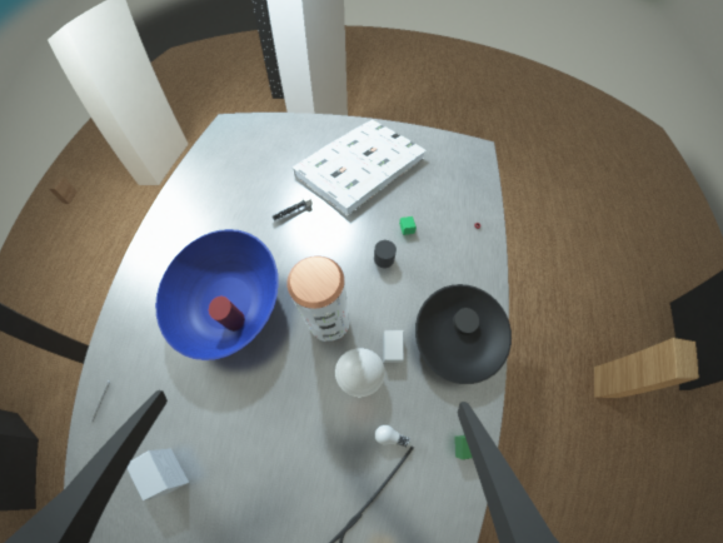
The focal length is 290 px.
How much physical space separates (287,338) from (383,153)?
1.156 ft

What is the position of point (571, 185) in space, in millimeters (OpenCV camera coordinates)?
(1574, -660, 1769)

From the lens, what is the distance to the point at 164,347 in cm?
35.8

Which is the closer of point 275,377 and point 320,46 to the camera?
point 275,377

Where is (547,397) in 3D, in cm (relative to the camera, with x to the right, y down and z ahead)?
(89.4, 59.6, 113.0)

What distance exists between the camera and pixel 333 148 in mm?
505

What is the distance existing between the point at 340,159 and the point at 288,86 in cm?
88.0

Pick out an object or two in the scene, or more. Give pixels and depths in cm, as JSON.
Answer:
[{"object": "bowl", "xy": [455, 347], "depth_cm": 36.1}, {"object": "cylinder", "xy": [227, 313], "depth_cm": 32.7}, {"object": "can", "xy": [320, 295], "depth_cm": 25.3}, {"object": "block", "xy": [393, 347], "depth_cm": 34.5}, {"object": "bulb", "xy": [390, 437], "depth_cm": 29.5}, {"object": "ball", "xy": [359, 372], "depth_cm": 29.7}]

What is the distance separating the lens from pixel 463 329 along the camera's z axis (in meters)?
0.359

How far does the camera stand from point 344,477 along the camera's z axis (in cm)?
29.0

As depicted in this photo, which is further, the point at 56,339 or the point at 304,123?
the point at 56,339

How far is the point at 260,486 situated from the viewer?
281 millimetres

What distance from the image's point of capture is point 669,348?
0.687 metres

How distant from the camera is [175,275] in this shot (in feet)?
1.215

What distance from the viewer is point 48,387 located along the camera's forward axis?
1046 mm

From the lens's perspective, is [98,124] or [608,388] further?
[98,124]

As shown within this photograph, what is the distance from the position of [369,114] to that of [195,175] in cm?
187.0

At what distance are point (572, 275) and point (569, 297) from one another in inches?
5.90
